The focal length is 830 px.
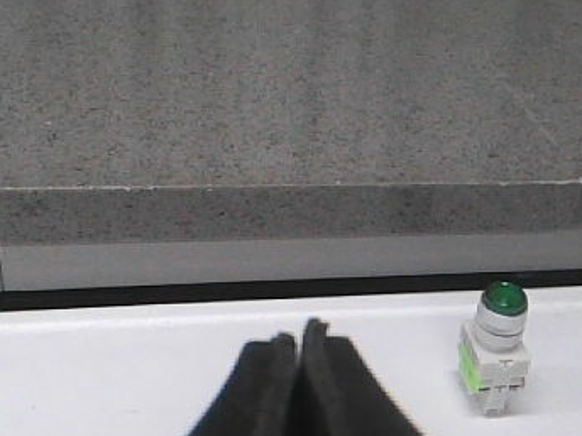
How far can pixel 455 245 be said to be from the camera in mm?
572

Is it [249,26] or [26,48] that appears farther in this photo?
[249,26]

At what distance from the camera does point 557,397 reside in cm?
51.1

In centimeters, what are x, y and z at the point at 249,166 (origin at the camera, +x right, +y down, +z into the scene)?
(-2.6, -3.3, 52.1)

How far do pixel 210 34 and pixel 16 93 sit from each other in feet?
0.60

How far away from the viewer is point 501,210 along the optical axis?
0.54m

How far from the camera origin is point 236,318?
546 millimetres

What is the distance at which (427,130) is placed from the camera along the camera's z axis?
58.1 cm

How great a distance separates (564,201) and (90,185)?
0.992 ft

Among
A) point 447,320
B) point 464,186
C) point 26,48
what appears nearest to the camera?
point 464,186

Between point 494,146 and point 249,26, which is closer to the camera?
point 494,146

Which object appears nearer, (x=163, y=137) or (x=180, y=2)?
(x=163, y=137)

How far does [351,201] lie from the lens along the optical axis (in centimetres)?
51.9

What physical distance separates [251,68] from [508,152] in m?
0.21

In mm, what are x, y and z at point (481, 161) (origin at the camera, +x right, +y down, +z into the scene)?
(127, -38, 550)

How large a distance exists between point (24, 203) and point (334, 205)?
0.607 feet

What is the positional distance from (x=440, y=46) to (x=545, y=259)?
22.2 cm

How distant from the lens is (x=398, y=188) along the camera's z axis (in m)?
0.52

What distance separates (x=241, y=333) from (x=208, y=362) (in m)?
0.03

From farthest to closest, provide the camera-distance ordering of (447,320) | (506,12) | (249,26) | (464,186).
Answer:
(506,12)
(249,26)
(447,320)
(464,186)

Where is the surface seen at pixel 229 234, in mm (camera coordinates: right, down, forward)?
(-39, 10, 519)

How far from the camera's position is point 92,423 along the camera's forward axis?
466 millimetres

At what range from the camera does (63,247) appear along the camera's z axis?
52.1cm
